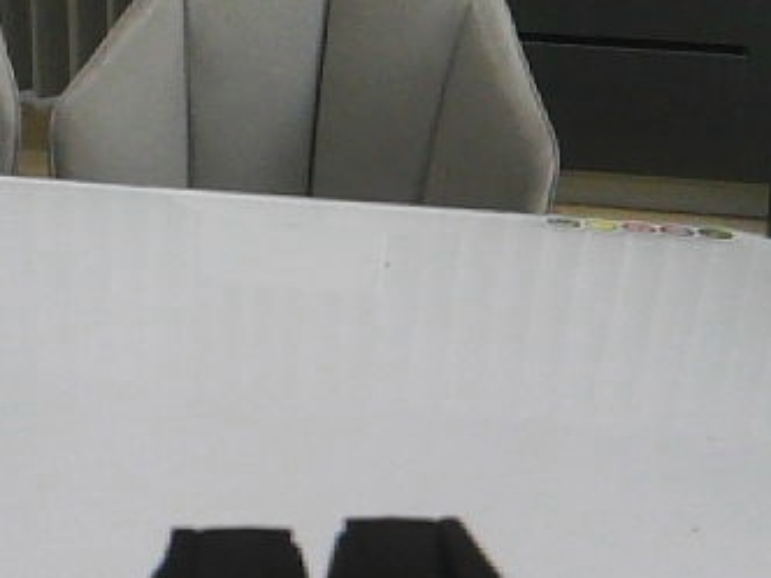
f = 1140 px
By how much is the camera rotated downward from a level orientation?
21°
